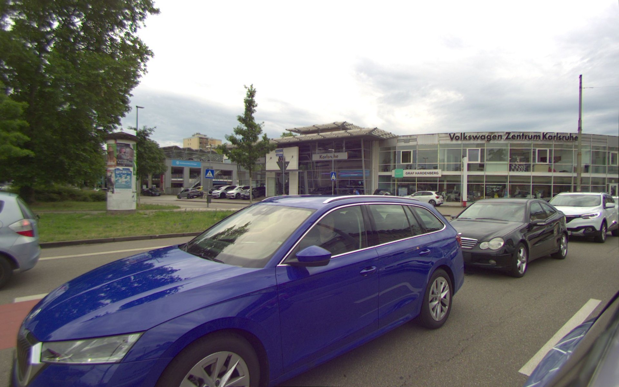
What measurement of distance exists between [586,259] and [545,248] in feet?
2.62

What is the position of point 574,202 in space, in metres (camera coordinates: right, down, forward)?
(10.07, 0.45, 12.00)

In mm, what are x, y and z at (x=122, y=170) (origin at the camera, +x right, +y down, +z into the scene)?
(-9574, -995, 16773)

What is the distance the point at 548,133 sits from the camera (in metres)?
31.5

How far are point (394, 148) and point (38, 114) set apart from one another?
31.6 meters

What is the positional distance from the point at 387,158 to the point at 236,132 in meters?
25.0

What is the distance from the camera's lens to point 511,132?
31.6 m

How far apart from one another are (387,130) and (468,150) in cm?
836

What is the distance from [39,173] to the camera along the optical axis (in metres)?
21.5

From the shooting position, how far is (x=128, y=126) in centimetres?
2335

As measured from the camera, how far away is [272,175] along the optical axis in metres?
41.8

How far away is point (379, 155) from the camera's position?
121 feet

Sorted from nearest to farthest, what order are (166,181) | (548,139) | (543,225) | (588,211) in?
(543,225) → (588,211) → (548,139) → (166,181)

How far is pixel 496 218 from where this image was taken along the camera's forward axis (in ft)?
25.6

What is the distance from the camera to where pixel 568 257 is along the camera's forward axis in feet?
24.5

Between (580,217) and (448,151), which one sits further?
(448,151)

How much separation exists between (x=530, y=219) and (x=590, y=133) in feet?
115

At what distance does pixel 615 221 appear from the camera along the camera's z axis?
10.7 m

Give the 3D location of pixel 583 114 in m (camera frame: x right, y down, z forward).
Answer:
(26.68, -6.93, 30.69)

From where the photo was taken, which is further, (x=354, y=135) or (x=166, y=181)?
(x=166, y=181)

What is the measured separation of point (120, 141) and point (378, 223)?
54.9 ft

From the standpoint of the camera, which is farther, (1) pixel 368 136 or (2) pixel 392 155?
(2) pixel 392 155

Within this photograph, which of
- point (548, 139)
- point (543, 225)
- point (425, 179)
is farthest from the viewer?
point (425, 179)
